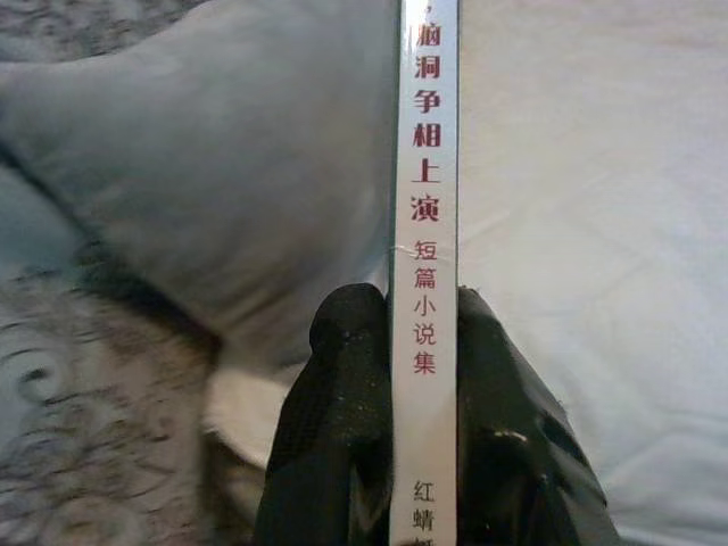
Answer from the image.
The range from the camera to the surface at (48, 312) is 28.6 cm.
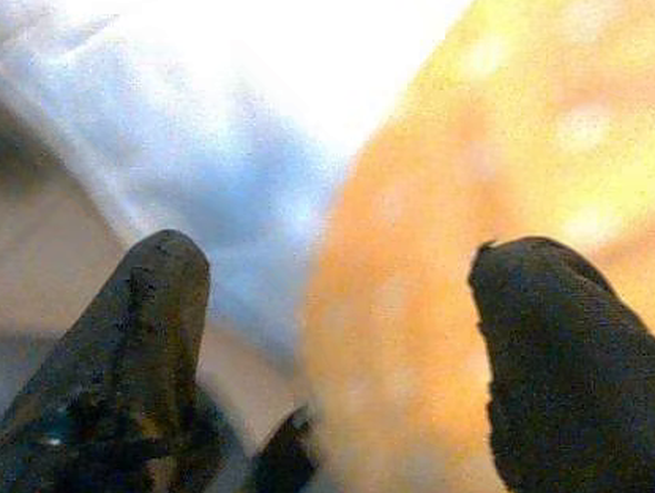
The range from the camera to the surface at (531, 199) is 16.1 cm.
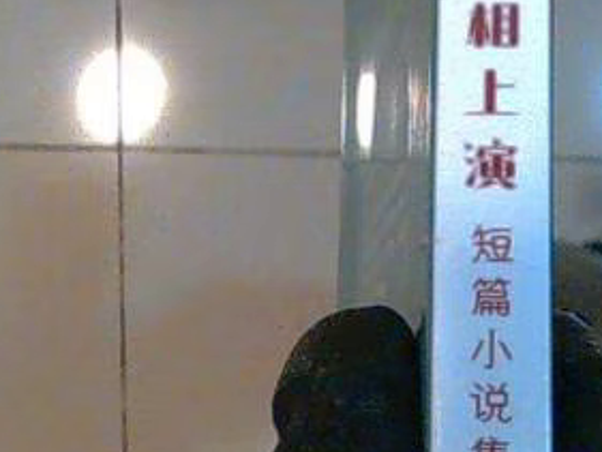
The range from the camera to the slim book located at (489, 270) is 6.9 cm.
